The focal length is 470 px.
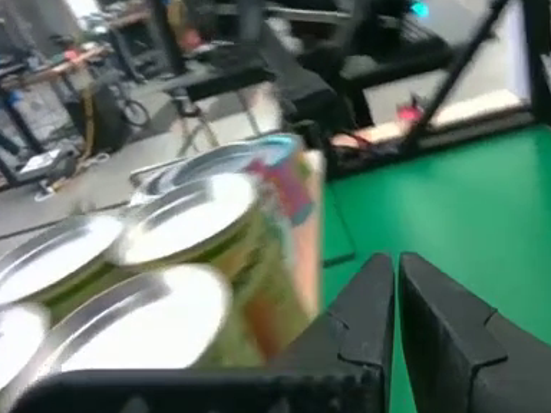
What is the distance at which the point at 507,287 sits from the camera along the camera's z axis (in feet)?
1.379

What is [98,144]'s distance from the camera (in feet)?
14.195

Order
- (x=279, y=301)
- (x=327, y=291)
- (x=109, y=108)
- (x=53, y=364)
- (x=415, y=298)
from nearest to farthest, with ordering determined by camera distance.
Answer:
(x=415, y=298) → (x=53, y=364) → (x=279, y=301) → (x=327, y=291) → (x=109, y=108)

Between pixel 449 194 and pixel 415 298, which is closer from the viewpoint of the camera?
pixel 415 298

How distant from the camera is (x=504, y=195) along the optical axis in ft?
1.782

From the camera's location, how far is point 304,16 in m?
0.432

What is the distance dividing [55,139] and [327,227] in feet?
14.356

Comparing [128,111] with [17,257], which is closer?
[17,257]

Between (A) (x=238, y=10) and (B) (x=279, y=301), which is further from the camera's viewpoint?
(A) (x=238, y=10)

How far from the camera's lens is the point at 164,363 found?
5.40 inches

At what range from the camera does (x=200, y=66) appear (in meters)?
1.149

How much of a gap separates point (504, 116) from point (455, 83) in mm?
123

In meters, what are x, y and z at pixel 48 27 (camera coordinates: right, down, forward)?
(-2.014, -1.617, 4.500)

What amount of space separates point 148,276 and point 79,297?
55mm

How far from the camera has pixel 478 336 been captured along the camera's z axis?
0.063 meters

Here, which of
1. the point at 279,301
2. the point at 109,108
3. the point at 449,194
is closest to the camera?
the point at 279,301

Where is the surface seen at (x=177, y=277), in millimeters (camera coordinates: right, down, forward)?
(-34, 25, 175)

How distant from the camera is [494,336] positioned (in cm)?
6.2

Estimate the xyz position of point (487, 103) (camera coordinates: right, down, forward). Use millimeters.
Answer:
(370, -180, 760)

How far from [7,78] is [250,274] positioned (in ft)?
14.379

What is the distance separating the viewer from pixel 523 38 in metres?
0.593

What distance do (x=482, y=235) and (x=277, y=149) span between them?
0.276 metres

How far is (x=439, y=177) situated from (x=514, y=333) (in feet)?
1.992
